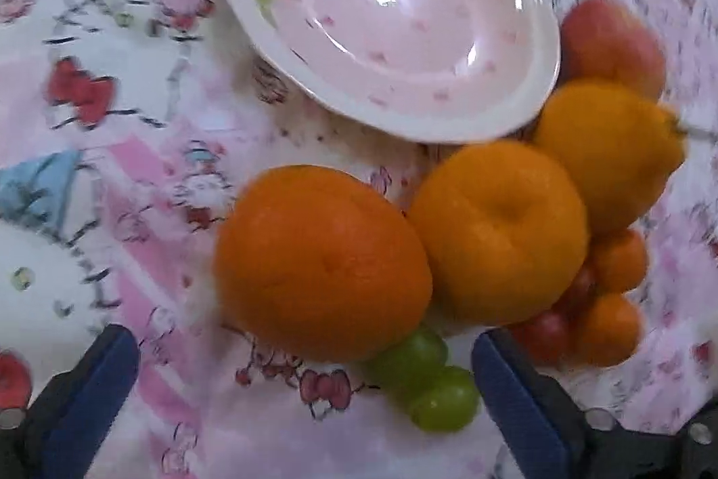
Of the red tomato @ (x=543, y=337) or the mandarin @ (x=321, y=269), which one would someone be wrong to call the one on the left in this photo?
The red tomato.
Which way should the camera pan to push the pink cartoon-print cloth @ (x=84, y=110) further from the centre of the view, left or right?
Right.
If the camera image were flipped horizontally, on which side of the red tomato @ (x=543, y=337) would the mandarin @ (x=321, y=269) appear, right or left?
Right.
